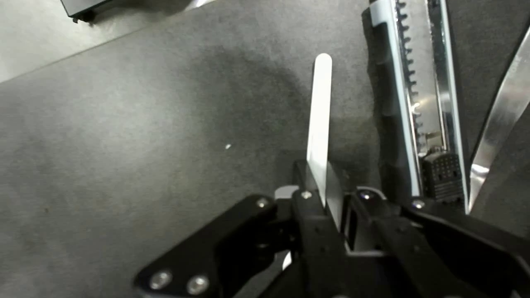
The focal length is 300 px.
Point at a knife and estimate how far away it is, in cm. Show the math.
Location: (504, 103)
Edge pixels: (488, 114), (514, 125)
Size in the image = sqrt((514 - 488)^2 + (125 - 114)^2) = 28 px
Actual size: about 1.6 cm
Depth = focal length * actual size / size in the image = 300 * 1.6 / 28 = 17.1 cm
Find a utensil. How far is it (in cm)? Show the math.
Location: (320, 95)
Edge pixels: (308, 128), (329, 129)
Size in the image = sqrt((329 - 308)^2 + (129 - 128)^2) = 21 px
Actual size: about 1.1 cm
Depth = focal length * actual size / size in the image = 300 * 1.1 / 21 = 15.7 cm
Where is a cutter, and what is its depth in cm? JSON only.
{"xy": [426, 95], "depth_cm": 14.1}
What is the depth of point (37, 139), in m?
0.168
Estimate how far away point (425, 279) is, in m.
0.074
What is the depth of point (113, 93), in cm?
16.2
